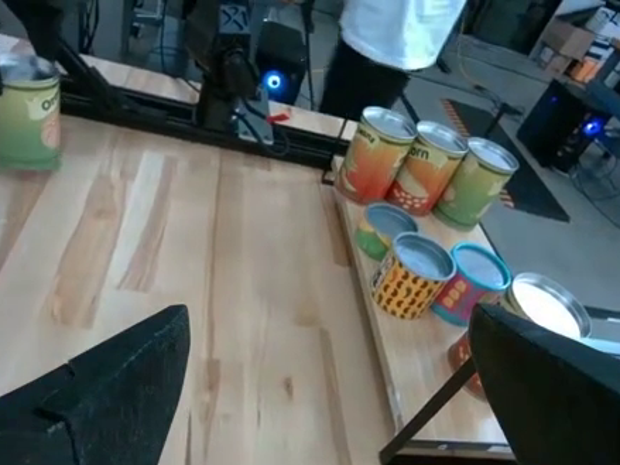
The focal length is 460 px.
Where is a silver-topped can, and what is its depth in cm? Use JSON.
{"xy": [490, 164], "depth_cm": 53.6}
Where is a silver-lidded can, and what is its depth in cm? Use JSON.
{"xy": [23, 110], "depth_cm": 46.2}
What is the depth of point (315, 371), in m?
0.427
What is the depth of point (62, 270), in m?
0.423
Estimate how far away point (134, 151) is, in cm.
58.9
